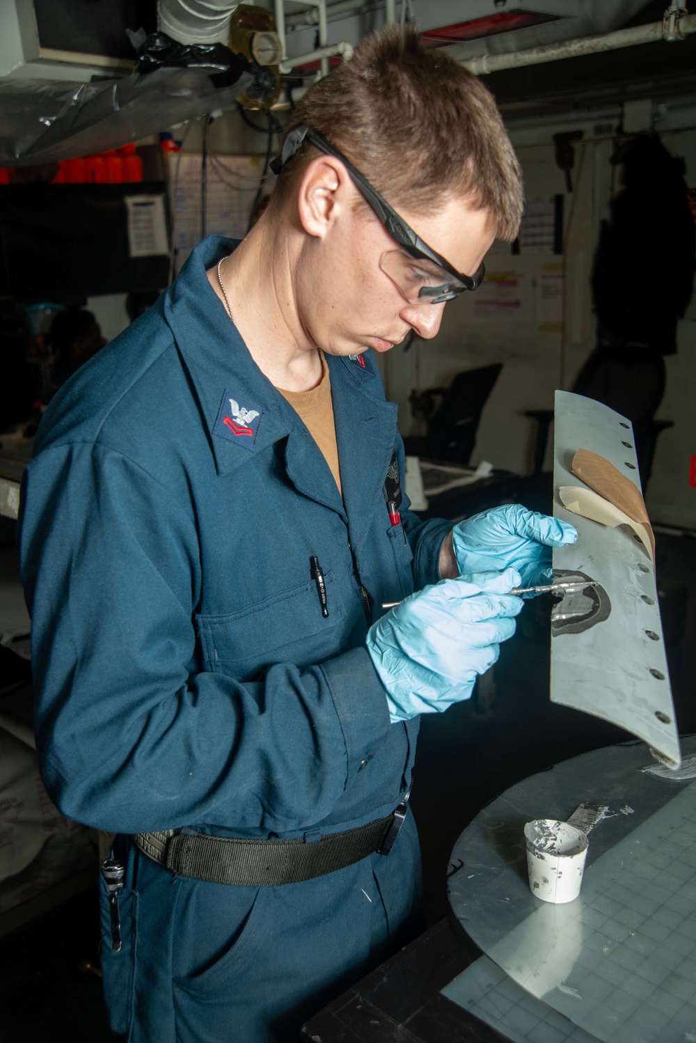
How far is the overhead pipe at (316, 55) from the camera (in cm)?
229.9
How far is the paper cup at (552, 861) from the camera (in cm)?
100.3
